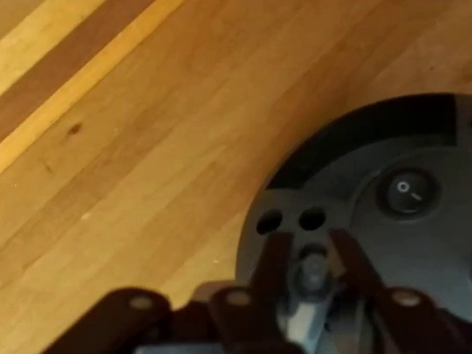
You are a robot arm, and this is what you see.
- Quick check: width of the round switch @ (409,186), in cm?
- 2.0 centimetres
